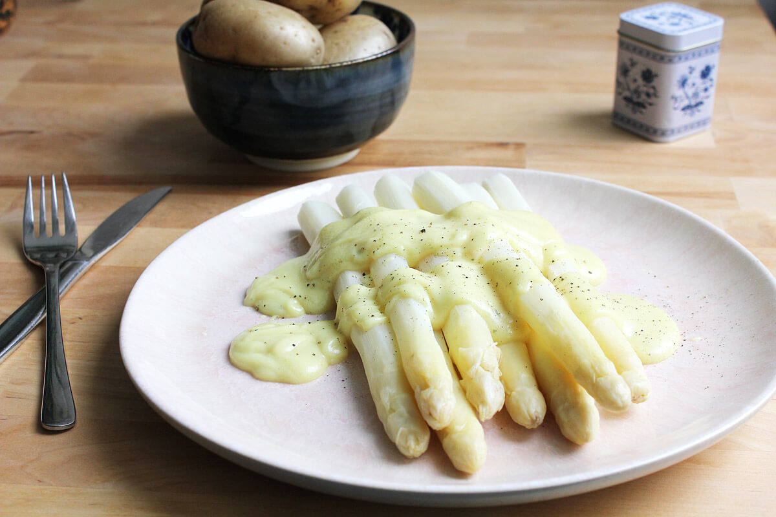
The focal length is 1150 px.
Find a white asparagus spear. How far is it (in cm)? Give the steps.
Position in the image: (377, 355)
Edge pixels: (310, 201), (419, 455)
Size in pixels = sqrt((419 - 310)^2 + (455 - 201)^2) = 276 px
Physical size ≈ 11.0 cm
Distance = focal length * physical size / size in pixels = 1150 * 11.0 / 276 = 45.8 cm
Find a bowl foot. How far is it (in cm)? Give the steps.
Position in the image: (303, 162)
Edge pixels: (248, 159), (357, 152)
Size in pixels = sqrt((357 - 248)^2 + (159 - 152)^2) = 109 px
Physical size ≈ 6.6 cm
Distance = focal length * physical size / size in pixels = 1150 * 6.6 / 109 = 69.6 cm
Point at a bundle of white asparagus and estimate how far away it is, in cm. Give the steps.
Position in the image: (466, 342)
Edge pixels: (299, 214), (597, 419)
Size in pixels = sqrt((597 - 299)^2 + (419 - 214)^2) = 362 px
Physical size ≈ 14.3 cm
Distance = focal length * physical size / size in pixels = 1150 * 14.3 / 362 = 45.4 cm
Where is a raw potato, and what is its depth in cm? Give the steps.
Position in the image: (355, 38)
Edge pixels: (323, 43), (392, 32)
Size in pixels = sqrt((392 - 323)^2 + (43 - 32)^2) = 70 px
Physical size ≈ 3.9 cm
Distance = focal length * physical size / size in pixels = 1150 * 3.9 / 70 = 64.1 cm
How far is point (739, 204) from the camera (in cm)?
64.2
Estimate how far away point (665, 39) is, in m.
0.674
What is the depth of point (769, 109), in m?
0.765
